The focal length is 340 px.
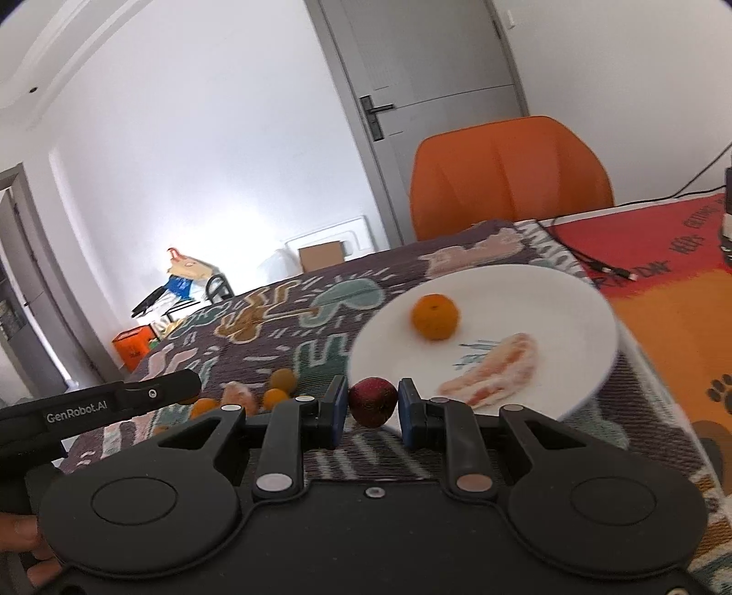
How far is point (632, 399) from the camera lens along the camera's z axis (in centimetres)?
17.3

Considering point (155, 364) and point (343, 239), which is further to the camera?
point (343, 239)

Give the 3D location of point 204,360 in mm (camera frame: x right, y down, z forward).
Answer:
(-234, 80, 423)

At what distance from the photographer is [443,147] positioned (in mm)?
724

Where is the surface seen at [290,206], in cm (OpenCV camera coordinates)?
(-45.5, -51.4, 175.1)

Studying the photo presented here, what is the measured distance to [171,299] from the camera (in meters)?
1.858

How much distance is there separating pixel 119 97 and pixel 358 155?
165.4cm

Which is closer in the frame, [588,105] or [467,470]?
[467,470]

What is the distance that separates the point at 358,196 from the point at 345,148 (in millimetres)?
259

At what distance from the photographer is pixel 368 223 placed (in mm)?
1769

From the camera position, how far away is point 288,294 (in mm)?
538

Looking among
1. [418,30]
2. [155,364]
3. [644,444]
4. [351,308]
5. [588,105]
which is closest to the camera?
[644,444]

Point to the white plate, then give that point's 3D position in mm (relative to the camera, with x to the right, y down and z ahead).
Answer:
(548,293), at (153, -8, 275)

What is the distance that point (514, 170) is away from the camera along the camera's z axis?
716 millimetres

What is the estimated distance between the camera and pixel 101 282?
80.83 inches

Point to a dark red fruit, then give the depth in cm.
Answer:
(373,402), 11.9 cm

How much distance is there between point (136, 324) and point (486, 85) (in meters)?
2.838

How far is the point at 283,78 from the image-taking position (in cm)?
141.3

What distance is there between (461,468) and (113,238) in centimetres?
266.0
